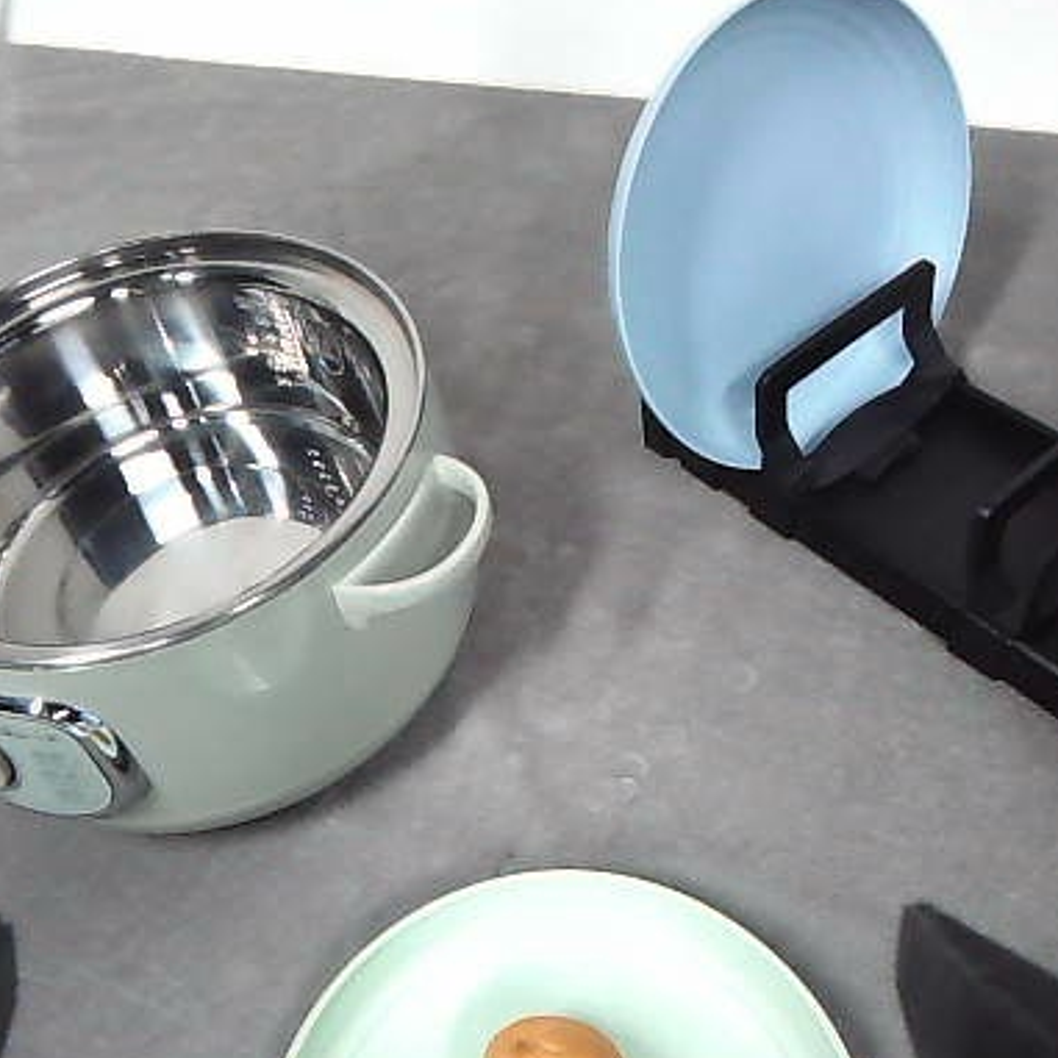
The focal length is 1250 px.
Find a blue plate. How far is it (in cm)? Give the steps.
Position in the image: (795, 168)
Endpoints: (622, 343), (949, 67)
Size in the image = sqrt((949 - 622)**2 + (343 - 67)**2) = 428 px
True size ~ 19.1 cm
Distance from the camera = focal length * true size / size in the image = 1250 * 19.1 / 428 = 55.8 cm
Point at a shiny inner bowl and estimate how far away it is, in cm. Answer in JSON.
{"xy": [134, 456], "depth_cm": 58.3}
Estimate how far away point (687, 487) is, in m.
0.601
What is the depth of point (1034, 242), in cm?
66.2
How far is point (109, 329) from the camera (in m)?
0.557
